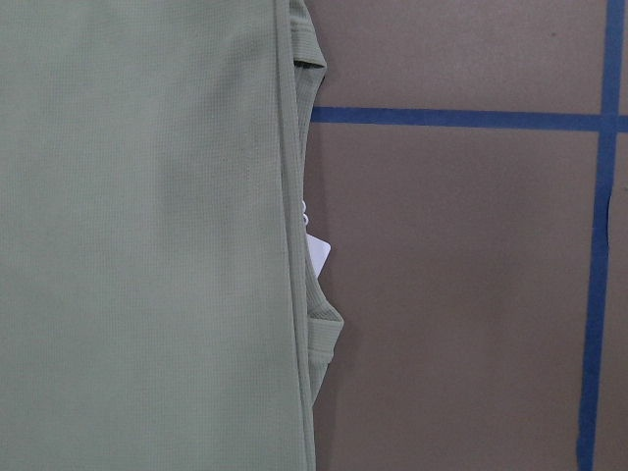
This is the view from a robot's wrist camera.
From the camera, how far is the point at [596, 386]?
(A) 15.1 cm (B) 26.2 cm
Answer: B
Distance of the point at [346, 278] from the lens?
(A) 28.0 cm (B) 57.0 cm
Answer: A
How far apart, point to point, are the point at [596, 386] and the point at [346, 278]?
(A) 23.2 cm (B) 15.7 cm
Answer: B
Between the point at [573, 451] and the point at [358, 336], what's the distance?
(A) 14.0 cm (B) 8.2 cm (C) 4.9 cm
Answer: A
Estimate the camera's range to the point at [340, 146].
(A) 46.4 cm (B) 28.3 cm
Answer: B
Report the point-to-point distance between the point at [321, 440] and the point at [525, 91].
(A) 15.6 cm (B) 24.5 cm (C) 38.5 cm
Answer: B
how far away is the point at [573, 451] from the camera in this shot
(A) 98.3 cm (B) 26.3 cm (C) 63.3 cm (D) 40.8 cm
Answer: B
